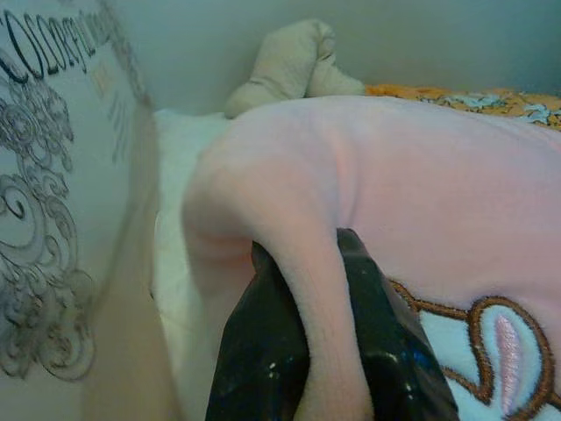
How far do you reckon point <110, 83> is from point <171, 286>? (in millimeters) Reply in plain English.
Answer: Close to 415 mm.
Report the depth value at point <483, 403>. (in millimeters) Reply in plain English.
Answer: Somewhere near 82 mm.
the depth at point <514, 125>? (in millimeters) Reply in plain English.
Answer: Looks like 147 mm.
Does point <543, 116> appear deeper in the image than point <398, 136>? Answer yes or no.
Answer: yes
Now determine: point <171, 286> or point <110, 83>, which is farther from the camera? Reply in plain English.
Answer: Point <110, 83>.
